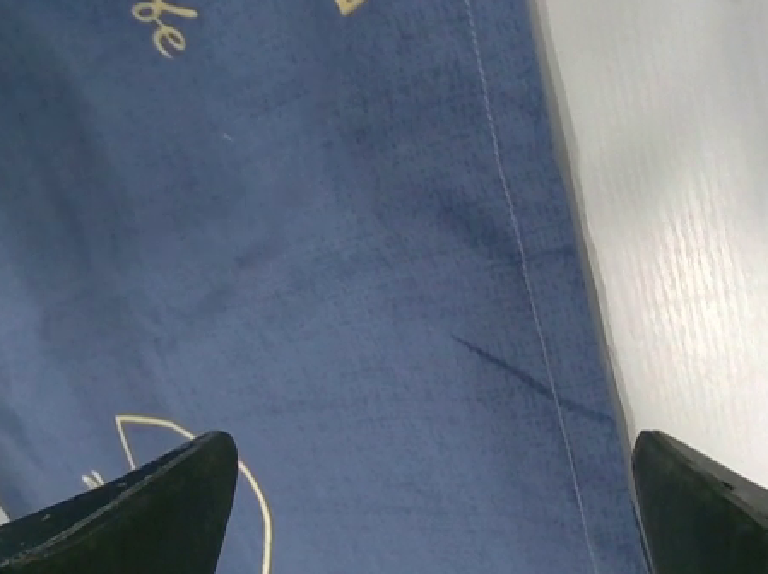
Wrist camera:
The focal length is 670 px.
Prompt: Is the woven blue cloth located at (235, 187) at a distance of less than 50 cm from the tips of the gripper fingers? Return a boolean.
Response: True

